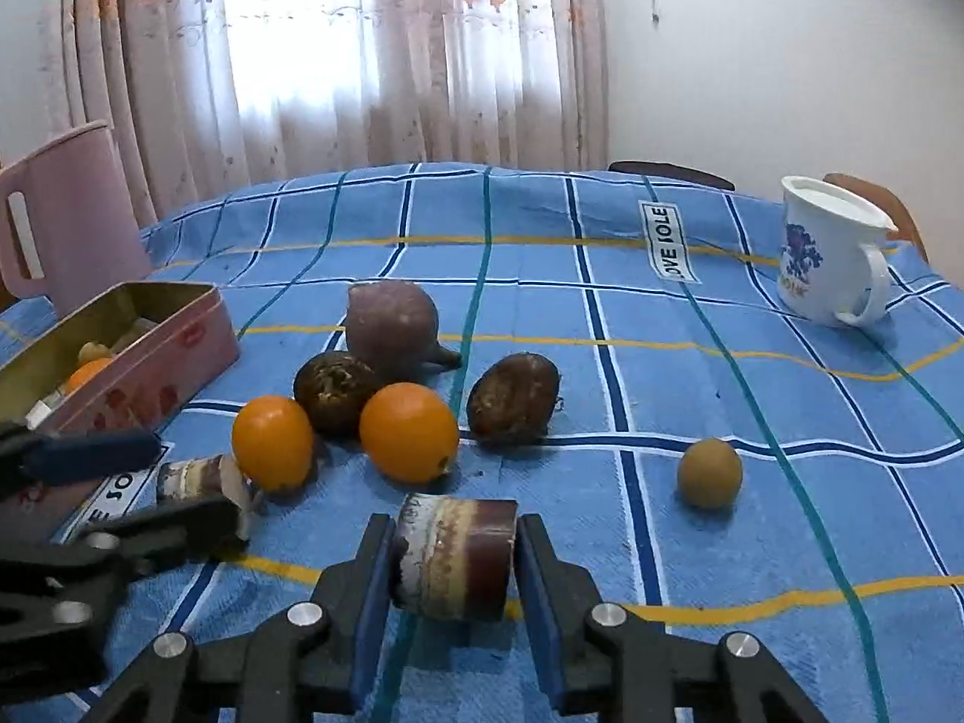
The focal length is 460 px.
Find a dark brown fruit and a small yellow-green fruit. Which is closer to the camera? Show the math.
Dark brown fruit: pixel (513, 398), depth ≈ 17.4 cm
Small yellow-green fruit: pixel (712, 469), depth ≈ 14.3 cm
Compare the depths: 14.3 < 17.4
Closer: small yellow-green fruit
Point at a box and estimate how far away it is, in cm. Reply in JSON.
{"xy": [163, 369], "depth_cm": 21.2}
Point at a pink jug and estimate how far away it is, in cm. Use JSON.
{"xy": [105, 231], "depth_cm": 37.7}
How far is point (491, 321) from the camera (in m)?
0.271
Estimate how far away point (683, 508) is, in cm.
15.1
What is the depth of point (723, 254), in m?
0.326
